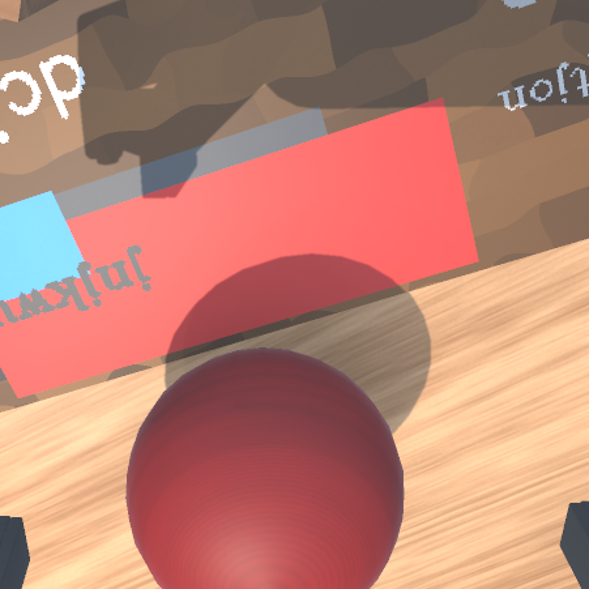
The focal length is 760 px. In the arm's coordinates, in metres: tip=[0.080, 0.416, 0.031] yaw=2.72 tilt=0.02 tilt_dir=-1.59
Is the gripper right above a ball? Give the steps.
Ball: pixel (264, 478)
Going straight down, the gripper lands at: (271, 291)
Offset right in the picture ≈ -0.005 m
Offset up in the picture ≈ -0.014 m
Picture right, in the arm's axes = (cos(yaw), sin(yaw)) = (cos(2.72), sin(2.72)) = (-0.912, 0.409)
Picture up, in the arm's axes = (-sin(yaw), cos(yaw)) = (-0.409, -0.912)
Move = offset right × picture right + offset up × picture up = -0.005 × (-0.912, 0.409) + (-0.014) × (-0.409, -0.912) = (0.010, 0.011) m
Goal = tip + move = (0.080, 0.416) + (0.010, 0.011) = (0.090, 0.427) m
Distance to move = √(0.010² + 0.011²) = 0.015 m
Lined up (within 0.02 m)? 0.015 < 0.02, so yes
